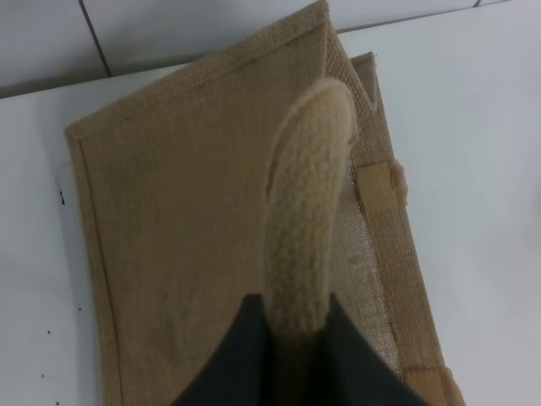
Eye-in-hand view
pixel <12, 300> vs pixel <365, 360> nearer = pixel <365, 360>
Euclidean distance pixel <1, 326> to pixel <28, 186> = 101 millimetres
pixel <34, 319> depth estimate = 366 millimetres
